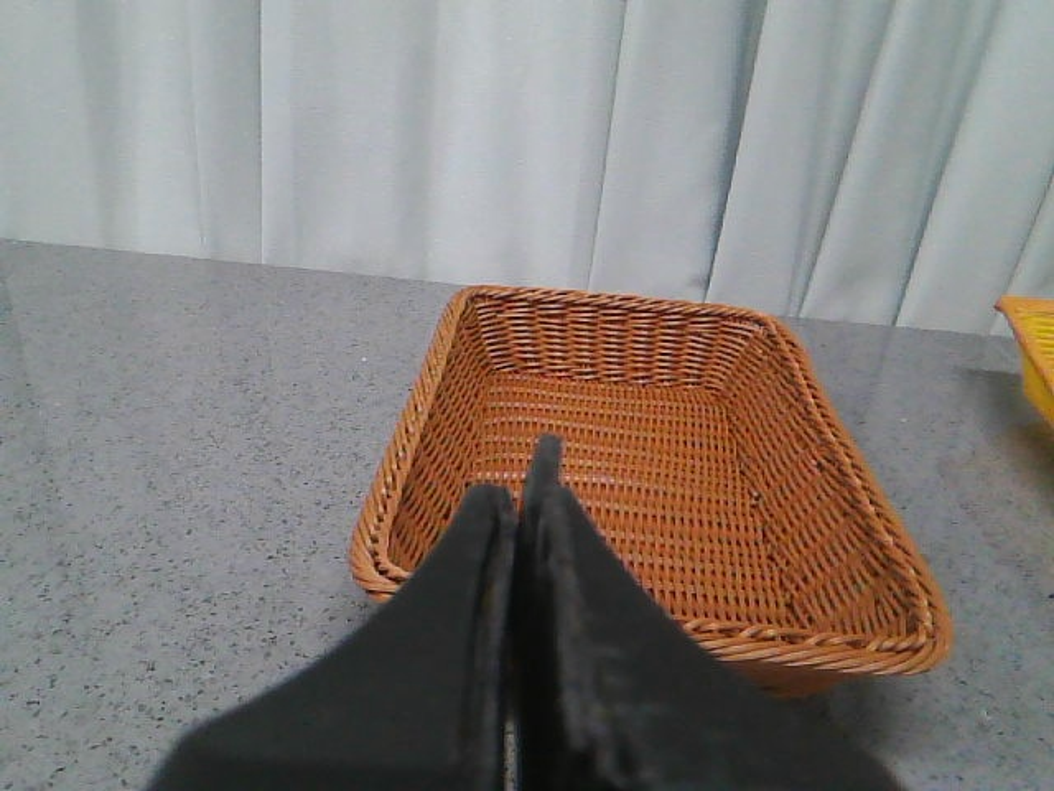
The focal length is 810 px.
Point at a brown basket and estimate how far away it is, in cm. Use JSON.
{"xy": [718, 473], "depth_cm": 50.1}
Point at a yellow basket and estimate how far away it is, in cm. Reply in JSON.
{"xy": [1030, 317], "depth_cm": 65.1}
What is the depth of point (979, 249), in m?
0.76
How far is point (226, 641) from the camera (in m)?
0.36
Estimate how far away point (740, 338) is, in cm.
58.9
